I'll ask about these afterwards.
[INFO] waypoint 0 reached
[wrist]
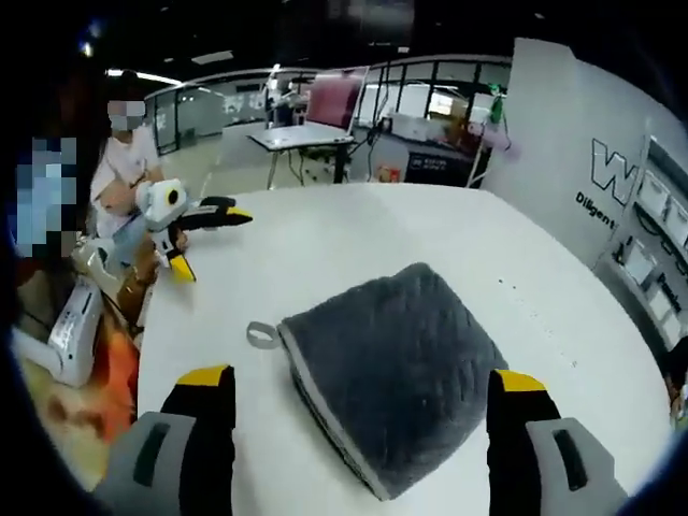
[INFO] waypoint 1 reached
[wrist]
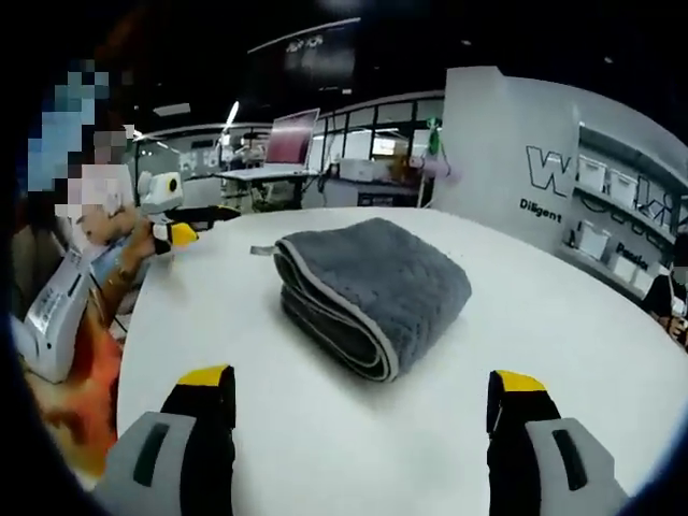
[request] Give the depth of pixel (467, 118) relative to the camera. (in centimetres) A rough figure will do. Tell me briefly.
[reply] Maybe 211 centimeters.
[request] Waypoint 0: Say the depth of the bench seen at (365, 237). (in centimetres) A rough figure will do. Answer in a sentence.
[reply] Its depth is about 43 centimeters.
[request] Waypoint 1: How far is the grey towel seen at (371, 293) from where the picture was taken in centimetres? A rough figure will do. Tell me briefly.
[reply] 18 centimeters, roughly.
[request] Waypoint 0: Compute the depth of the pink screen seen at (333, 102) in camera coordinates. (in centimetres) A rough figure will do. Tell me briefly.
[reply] Around 61 centimeters.
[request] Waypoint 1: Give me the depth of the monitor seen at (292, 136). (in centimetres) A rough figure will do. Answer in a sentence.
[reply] It's 77 centimeters away.
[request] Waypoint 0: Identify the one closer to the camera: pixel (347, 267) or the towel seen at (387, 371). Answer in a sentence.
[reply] The towel seen at (387, 371) is closer.
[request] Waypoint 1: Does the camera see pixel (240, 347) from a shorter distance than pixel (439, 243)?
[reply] yes
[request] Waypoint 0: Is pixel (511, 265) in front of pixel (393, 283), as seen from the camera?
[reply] no
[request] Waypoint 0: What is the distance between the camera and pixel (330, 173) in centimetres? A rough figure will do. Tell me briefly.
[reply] About 295 centimeters from the camera.
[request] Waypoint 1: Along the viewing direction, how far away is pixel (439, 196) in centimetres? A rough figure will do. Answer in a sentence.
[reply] It's 269 centimeters away.
